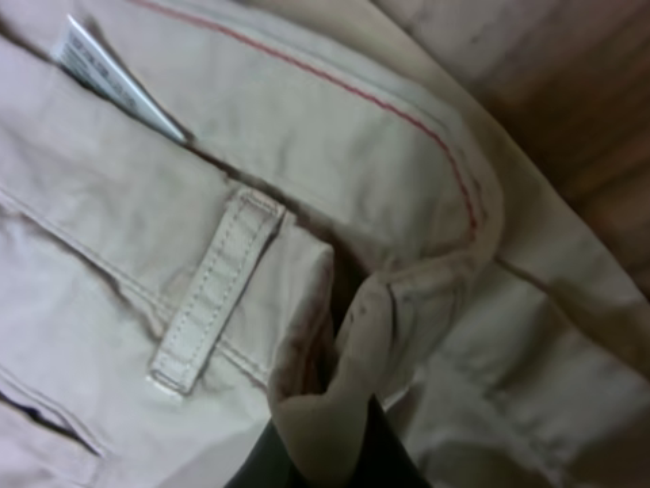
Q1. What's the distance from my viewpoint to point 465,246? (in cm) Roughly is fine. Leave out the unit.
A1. 9

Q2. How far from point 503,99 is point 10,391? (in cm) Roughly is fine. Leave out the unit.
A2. 16

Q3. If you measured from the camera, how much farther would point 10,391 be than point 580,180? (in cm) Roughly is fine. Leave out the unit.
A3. 4

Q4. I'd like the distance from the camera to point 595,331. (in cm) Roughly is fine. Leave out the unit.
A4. 9

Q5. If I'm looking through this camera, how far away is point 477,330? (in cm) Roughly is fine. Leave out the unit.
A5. 10

